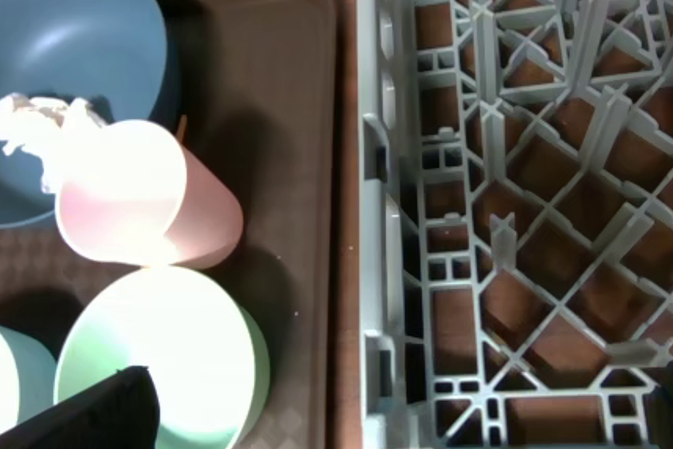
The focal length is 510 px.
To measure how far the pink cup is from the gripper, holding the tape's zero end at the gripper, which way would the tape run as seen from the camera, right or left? left
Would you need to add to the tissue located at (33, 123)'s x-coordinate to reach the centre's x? yes
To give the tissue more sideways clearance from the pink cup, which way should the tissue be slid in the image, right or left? left
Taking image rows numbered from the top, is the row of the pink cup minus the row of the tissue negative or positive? positive
